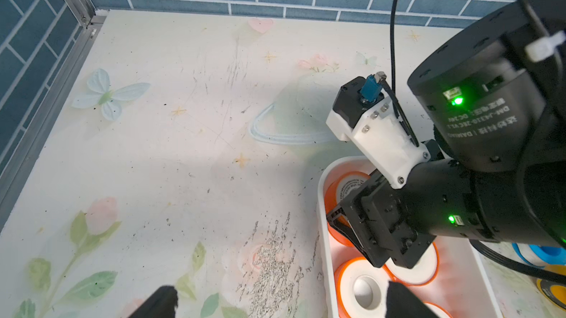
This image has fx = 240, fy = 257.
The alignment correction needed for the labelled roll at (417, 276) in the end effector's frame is 6.4 inches to the right and 6.4 inches down.
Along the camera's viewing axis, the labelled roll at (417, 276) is 11.1 inches out.
